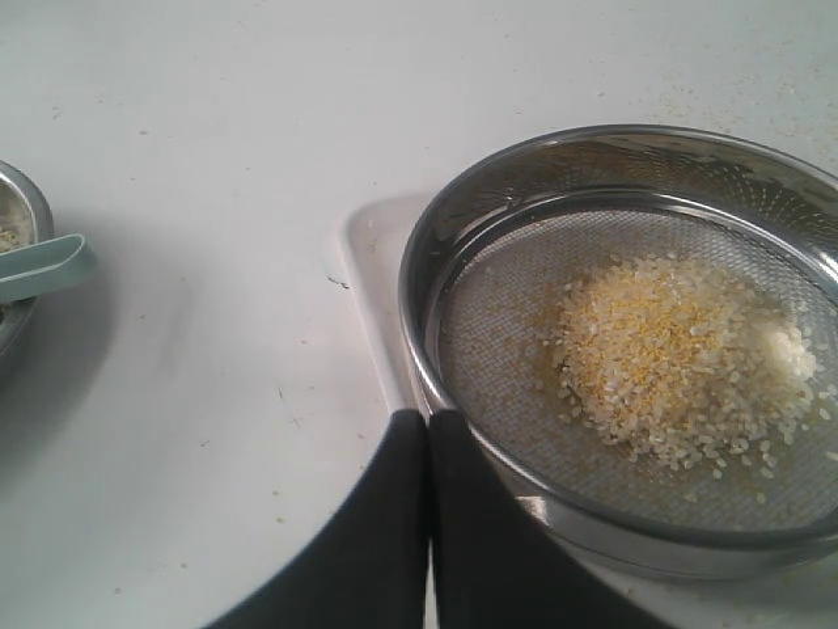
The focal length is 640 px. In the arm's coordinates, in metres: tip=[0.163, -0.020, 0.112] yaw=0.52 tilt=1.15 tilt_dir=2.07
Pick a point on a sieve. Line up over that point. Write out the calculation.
Sieve: pixel (540, 215)
Going straight down, the gripper lands: below the image
Error right in the image ~ 0.068 m
Error up in the image ~ 0.202 m
Image right, in the arm's axes = (cos(yaw), sin(yaw)) = (cos(0.52), sin(0.52)) = (0.868, 0.497)
Image up, in the arm's axes = (-sin(yaw), cos(yaw)) = (-0.497, 0.868)
Move = error right * image right + error up * image up = 0.068 * (0.868, 0.497) + 0.202 * (-0.497, 0.868) = (-0.041, 0.209) m
Goal = tip + move = (0.163, -0.020) + (-0.041, 0.209) = (0.122, 0.189) m
Distance to move = sqrt((-0.041)**2 + 0.209**2) = 0.213 m
Lined up before moving (within 0.02 m)? 0.213 >= 0.02, so no
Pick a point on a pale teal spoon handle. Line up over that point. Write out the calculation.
Pale teal spoon handle: pixel (50, 265)
Going straight down, the gripper lands: below the image
Error right in the image ~ -0.141 m
Error up in the image ~ 0.122 m
Image right, in the arm's axes = (cos(yaw), sin(yaw)) = (cos(0.52), sin(0.52)) = (0.868, 0.497)
Image up, in the arm's axes = (-sin(yaw), cos(yaw)) = (-0.497, 0.868)
Move = error right * image right + error up * image up = -0.141 * (0.868, 0.497) + 0.122 * (-0.497, 0.868) = (-0.183, 0.036) m
Goal = tip + move = (0.163, -0.020) + (-0.183, 0.036) = (-0.020, 0.016) m
Distance to move = sqrt((-0.183)**2 + 0.036**2) = 0.187 m
Lined up before moving (within 0.02 m)? 0.187 >= 0.02, so no
